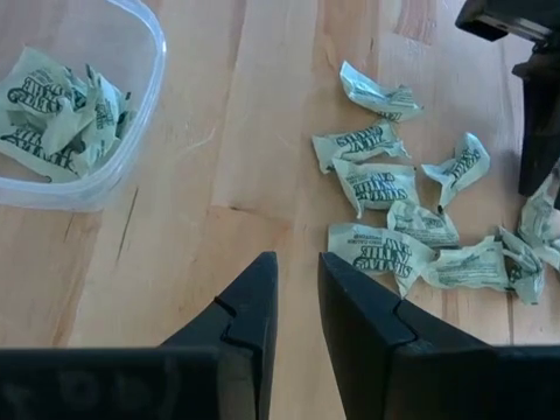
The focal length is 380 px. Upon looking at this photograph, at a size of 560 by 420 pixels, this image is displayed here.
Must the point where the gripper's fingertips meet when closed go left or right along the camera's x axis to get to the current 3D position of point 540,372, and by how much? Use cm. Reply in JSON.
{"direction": "right", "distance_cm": 1.8}

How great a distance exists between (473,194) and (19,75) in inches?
9.66

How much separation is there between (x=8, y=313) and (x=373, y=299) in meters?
0.148

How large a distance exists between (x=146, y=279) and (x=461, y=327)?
16.4 centimetres

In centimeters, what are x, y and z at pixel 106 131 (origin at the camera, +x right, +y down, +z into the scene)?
(-7.3, -3.3, 15.7)

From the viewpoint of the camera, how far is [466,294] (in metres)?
0.212

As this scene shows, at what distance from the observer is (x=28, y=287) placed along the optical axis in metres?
0.152

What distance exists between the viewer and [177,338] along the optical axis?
0.201 ft

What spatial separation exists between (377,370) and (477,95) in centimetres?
24.8

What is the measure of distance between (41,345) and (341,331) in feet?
0.423

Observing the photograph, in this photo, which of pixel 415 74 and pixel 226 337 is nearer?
pixel 226 337

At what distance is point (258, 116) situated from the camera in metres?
0.206

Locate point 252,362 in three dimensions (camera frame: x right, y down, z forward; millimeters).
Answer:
(-4, 23, 58)

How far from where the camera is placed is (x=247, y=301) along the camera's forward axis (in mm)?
75

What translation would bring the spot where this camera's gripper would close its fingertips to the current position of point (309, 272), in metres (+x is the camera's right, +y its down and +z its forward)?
(0.007, 0.012, 0.080)

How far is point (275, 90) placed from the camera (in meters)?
0.214

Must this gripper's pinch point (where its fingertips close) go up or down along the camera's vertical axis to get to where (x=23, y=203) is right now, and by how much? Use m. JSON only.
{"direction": "up", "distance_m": 0.021}

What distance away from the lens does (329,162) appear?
20.1 centimetres

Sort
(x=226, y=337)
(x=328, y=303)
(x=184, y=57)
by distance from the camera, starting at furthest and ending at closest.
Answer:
(x=184, y=57), (x=328, y=303), (x=226, y=337)

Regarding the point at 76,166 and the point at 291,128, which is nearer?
the point at 76,166

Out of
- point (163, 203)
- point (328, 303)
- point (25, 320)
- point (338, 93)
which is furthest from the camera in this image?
point (338, 93)

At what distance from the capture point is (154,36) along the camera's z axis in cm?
14.1

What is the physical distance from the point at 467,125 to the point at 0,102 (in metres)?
0.257

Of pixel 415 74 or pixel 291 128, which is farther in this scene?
pixel 415 74

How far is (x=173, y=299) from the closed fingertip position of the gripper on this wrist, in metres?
0.083

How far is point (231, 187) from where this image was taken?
0.624 feet

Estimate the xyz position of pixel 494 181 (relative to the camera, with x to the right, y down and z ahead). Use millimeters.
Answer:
(134, -18, 240)
